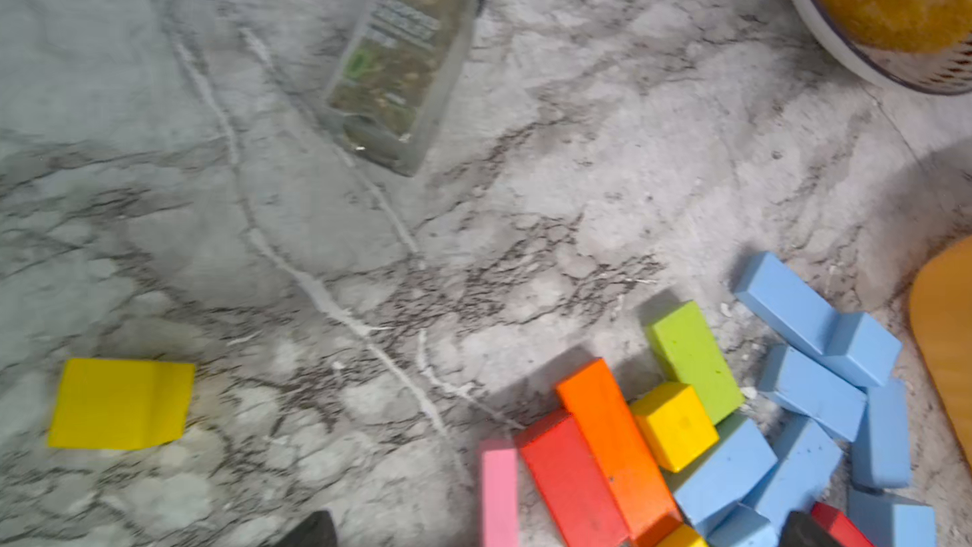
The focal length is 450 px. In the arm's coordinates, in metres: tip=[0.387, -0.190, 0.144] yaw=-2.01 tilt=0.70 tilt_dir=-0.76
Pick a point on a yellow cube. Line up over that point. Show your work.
Yellow cube: pixel (119, 400)
Spot straight below the gripper: (485, 448)
Gap right in the image ≈ -0.135 m
Gap up in the image ≈ 0.021 m
Image right, in the arm's axes = (cos(yaw), sin(yaw)) = (cos(-2.01), sin(-2.01)) = (-0.425, -0.905)
Image up, in the arm's axes = (-sin(yaw), cos(yaw)) = (0.905, -0.425)
Move = gap right · image right + gap up · image up = -0.135 · (-0.425, -0.905) + 0.021 · (0.905, -0.425) = (0.076, 0.113) m
New position = tip + move = (0.387, -0.190) + (0.076, 0.113) = (0.463, -0.077) m
Length of the move = √(0.076² + 0.113²) = 0.136 m
Already lined up (within 0.02 m)? 0.136 ≥ 0.02, so no
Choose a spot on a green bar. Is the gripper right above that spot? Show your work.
Green bar: pixel (683, 342)
Spot straight below the gripper: (485, 448)
Gap right in the image ≈ 0.104 m
Gap up in the image ≈ 0.044 m
Image right, in the arm's axes = (cos(yaw), sin(yaw)) = (cos(-2.01), sin(-2.01)) = (-0.425, -0.905)
Image up, in the arm's axes = (-sin(yaw), cos(yaw)) = (0.905, -0.425)
Move = gap right · image right + gap up · image up = 0.104 · (-0.425, -0.905) + 0.044 · (0.905, -0.425) = (-0.004, -0.113) m
New position = tip + move = (0.387, -0.190) + (-0.004, -0.113) = (0.383, -0.303) m
Length of the move = √((-0.004)² + (-0.113)²) = 0.113 m
Lined up (within 0.02 m)? 0.113 ≥ 0.02, so no
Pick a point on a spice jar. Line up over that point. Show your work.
Spice jar: pixel (390, 86)
Spot straight below the gripper: (485, 448)
Gap right in the image ≈ -0.047 m
Gap up in the image ≈ 0.143 m
Image right, in the arm's axes = (cos(yaw), sin(yaw)) = (cos(-2.01), sin(-2.01)) = (-0.425, -0.905)
Image up, in the arm's axes = (-sin(yaw), cos(yaw)) = (0.905, -0.425)
Move = gap right · image right + gap up · image up = -0.047 · (-0.425, -0.905) + 0.143 · (0.905, -0.425) = (0.149, -0.018) m
New position = tip + move = (0.387, -0.190) + (0.149, -0.018) = (0.536, -0.208) m
Length of the move = √(0.149² + (-0.018)²) = 0.150 m
Already lined up (within 0.02 m)? 0.150 ≥ 0.02, so no
